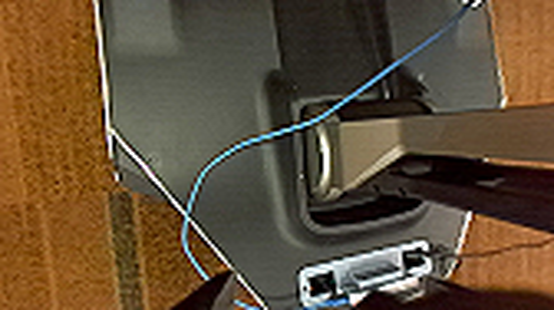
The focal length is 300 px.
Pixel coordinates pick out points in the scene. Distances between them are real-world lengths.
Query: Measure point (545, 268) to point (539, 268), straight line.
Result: 1.3 inches
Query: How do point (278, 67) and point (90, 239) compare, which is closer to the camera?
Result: Point (278, 67)
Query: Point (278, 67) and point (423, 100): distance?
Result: 7.8 inches
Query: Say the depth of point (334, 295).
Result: 16.6 inches
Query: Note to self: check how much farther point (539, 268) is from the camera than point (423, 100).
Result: 25.3 inches
